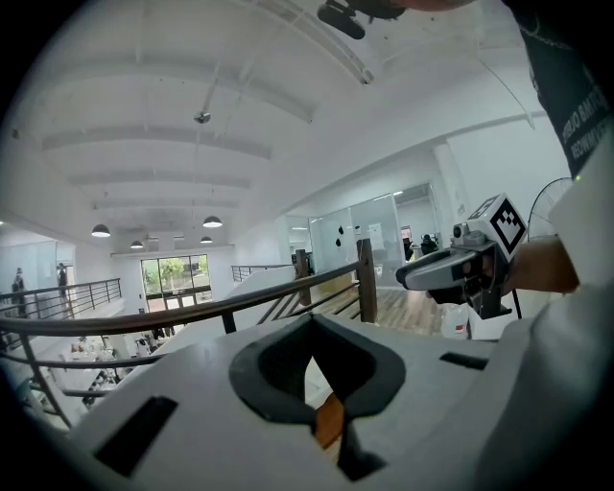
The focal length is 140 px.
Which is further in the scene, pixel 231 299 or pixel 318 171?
pixel 318 171

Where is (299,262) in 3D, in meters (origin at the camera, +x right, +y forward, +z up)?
(-0.175, 2.922, -0.376)

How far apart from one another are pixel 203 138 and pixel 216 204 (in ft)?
10.193

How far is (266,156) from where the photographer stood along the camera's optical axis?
3316 mm

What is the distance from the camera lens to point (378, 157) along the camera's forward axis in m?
1.546

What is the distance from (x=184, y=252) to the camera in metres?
5.185

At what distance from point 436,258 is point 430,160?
3.181m

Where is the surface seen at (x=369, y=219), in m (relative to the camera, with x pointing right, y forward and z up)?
(1.688, 3.780, 0.681)

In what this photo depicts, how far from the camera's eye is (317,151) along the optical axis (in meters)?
2.264

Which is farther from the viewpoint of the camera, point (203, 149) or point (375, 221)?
point (375, 221)

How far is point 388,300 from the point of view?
9.115 feet

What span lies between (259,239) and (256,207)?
1.023 metres

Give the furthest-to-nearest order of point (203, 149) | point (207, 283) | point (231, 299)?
point (207, 283)
point (203, 149)
point (231, 299)

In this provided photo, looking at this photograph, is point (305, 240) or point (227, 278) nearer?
point (305, 240)

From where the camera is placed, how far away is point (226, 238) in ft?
20.618

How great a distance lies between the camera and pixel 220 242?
20.044 feet

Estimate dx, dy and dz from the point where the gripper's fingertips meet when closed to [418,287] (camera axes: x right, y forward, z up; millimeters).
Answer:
(138, 51, -4)

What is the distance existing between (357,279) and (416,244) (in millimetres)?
6009

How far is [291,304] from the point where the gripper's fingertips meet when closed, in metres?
2.816

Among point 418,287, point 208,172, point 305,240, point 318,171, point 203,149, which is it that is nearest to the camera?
point 418,287

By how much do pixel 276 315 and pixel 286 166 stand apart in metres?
3.024

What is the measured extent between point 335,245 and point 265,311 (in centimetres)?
307.9

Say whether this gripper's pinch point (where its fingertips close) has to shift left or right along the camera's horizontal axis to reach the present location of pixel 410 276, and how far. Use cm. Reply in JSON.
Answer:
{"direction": "right", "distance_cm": 13.1}

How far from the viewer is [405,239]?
20.100 ft

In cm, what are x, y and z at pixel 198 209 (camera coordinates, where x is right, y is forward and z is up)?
(-433.0, 481.5, 135.1)

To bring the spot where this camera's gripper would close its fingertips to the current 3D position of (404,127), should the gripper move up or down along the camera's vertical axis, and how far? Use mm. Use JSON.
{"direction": "up", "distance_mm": 1430}

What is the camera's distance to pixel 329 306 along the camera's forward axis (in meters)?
3.174
